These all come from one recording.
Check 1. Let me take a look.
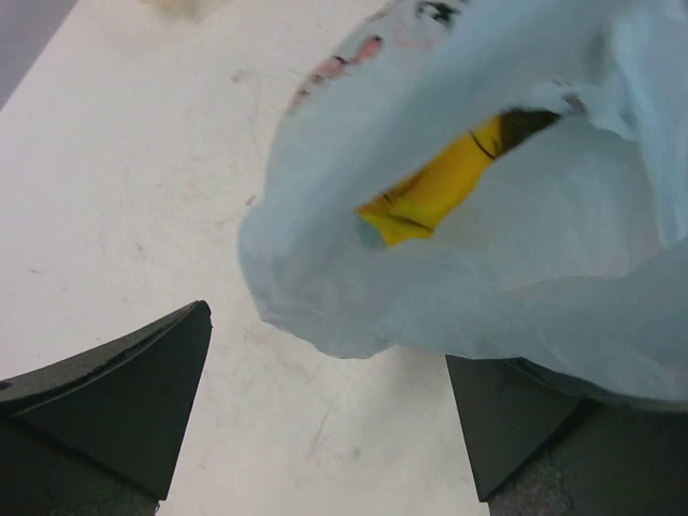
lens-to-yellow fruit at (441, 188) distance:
25.4 cm.
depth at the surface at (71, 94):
46.6 cm.
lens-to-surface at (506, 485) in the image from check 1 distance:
9.1 cm.
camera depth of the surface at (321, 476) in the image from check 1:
32.4 cm.
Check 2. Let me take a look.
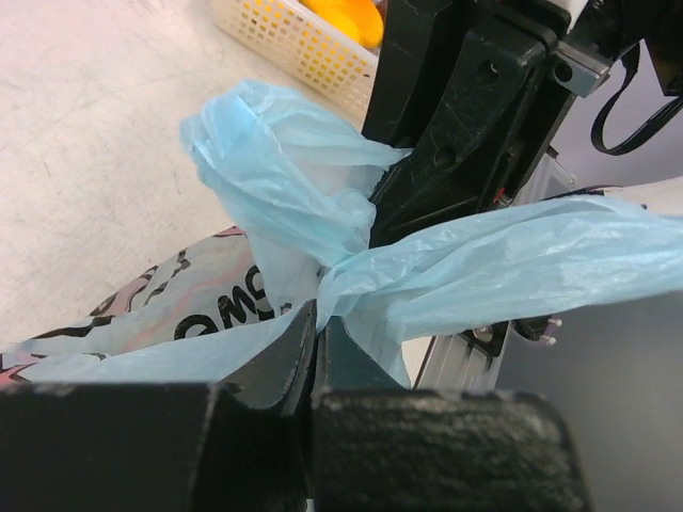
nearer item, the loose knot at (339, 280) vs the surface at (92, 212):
The loose knot at (339, 280).
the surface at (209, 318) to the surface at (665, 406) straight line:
66.9 cm.
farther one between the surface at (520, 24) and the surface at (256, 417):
The surface at (520, 24).
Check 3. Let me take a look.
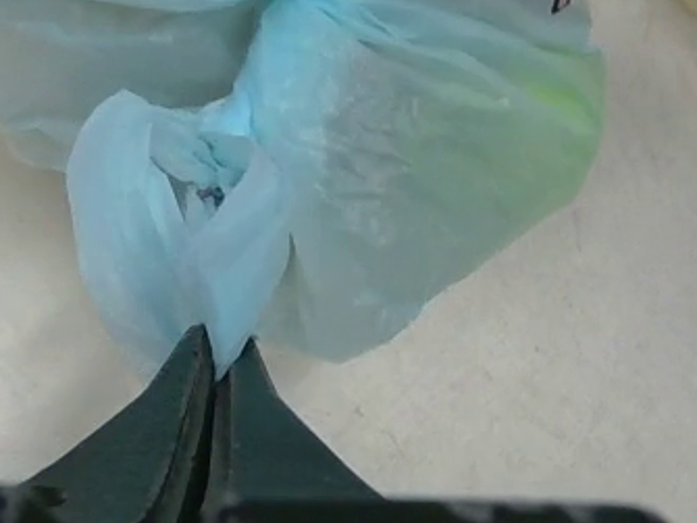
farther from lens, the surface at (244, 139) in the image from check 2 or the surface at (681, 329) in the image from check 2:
The surface at (681, 329) in the image from check 2.
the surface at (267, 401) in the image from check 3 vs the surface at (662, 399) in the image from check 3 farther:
The surface at (662, 399) in the image from check 3.
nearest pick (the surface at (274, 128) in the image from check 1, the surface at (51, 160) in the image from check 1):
The surface at (274, 128) in the image from check 1.
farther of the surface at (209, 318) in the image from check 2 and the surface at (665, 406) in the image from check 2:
The surface at (665, 406) in the image from check 2.
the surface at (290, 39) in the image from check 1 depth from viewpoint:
39.9 cm.
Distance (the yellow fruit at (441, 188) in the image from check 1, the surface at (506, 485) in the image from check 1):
18.9 cm.
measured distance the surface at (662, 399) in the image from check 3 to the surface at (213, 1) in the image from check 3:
38.7 cm.
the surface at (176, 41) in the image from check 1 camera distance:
43.7 cm.
